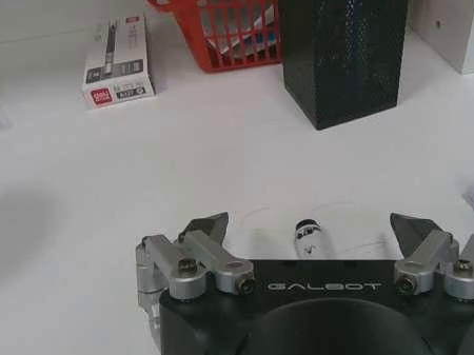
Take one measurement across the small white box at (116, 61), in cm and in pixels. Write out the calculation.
Physical span: about 5.7 cm
Edge pixels: (85, 66), (148, 57)
Span in the image = sqrt((148 - 85)^2 + (66 - 57)^2) = 64 px
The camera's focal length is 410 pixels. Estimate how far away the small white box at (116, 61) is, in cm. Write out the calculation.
Distance = focal length * physical span / span in the image = 410 * 5.7 / 64 = 36.5 cm
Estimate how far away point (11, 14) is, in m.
0.474
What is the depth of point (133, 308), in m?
0.214
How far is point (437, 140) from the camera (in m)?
0.299
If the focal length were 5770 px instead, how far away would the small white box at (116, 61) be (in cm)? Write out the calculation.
Distance = focal length * physical span / span in the image = 5770 * 5.7 / 64 = 513.9 cm
